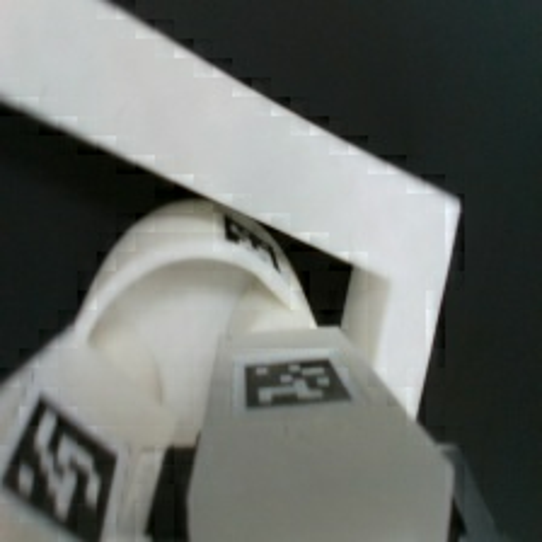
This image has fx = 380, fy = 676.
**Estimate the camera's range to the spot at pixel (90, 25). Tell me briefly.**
Close to 10.2 centimeters.

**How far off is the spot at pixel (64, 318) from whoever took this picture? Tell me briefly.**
Somewhere near 14.1 centimeters.

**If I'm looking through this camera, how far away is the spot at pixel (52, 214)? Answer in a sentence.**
I'd estimate 13.5 centimeters.

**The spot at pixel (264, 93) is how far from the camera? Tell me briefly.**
14.1 centimeters or so.

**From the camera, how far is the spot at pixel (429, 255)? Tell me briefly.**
13.0 centimeters.

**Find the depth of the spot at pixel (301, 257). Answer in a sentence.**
I'd say 15.3 centimeters.

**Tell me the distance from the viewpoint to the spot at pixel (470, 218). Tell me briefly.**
16.4 centimeters from the camera.

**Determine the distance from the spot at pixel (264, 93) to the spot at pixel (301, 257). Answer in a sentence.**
It comes to 3.9 centimeters.

